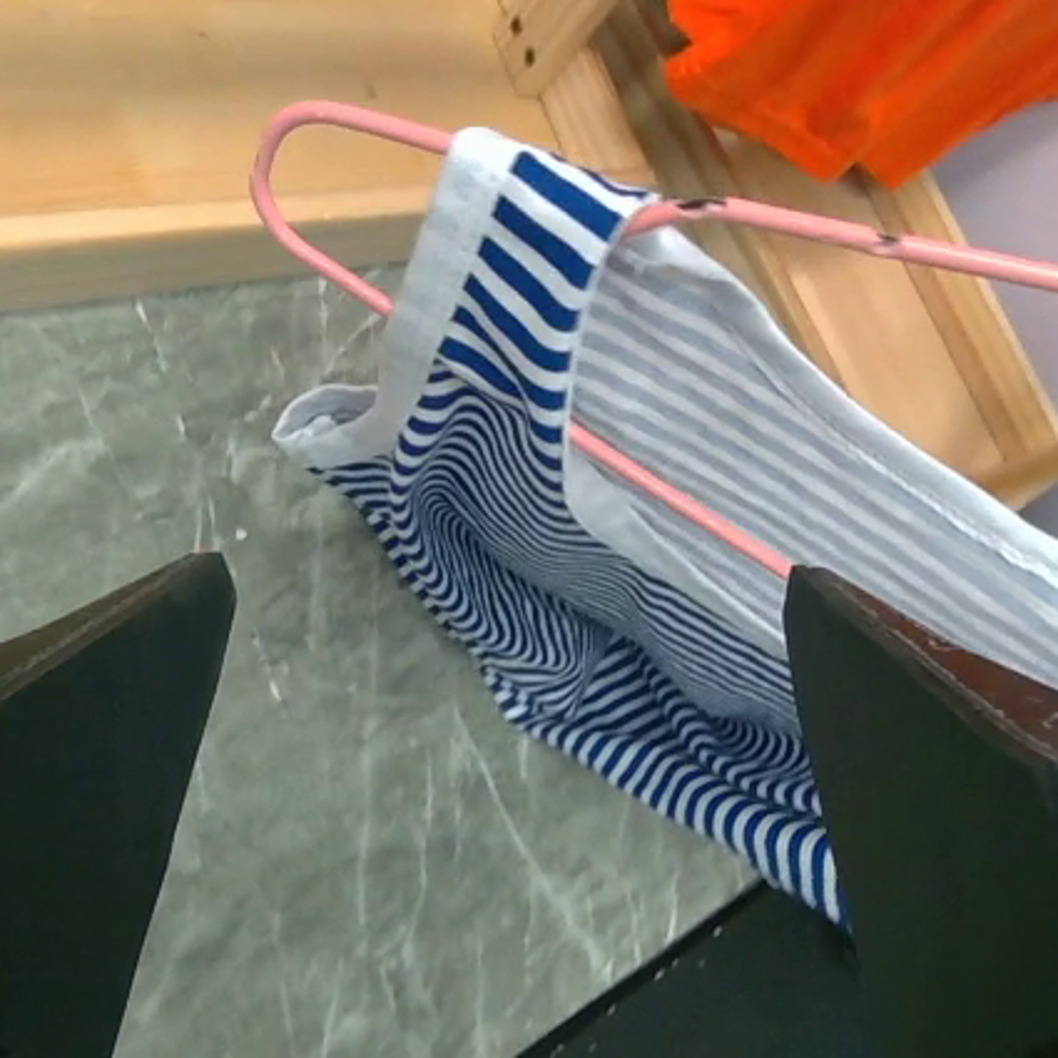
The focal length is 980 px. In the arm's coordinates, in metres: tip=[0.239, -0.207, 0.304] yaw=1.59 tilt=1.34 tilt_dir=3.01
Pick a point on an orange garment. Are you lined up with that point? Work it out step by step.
Orange garment: pixel (904, 1)
Where the gripper would land if lowered vertically: (132, 769)
Error right in the image ≈ 0.228 m
Error up in the image ≈ 0.325 m
Image right, in the arm's axes = (cos(yaw), sin(yaw)) = (cos(1.59), sin(1.59)) = (-0.019, 1.000)
Image up, in the arm's axes = (-sin(yaw), cos(yaw)) = (-1.000, -0.019)
Move = error right × image right + error up × image up = 0.228 × (-0.019, 1.000) + 0.325 × (-1.000, -0.019) = (-0.329, 0.222) m
Target = tip + move = (0.239, -0.207) + (-0.329, 0.222) = (-0.090, 0.015) m
Length of the move = √((-0.329)² + 0.222²) = 0.397 m
Lined up (within 0.02 m)? 0.397 ≥ 0.02, so no
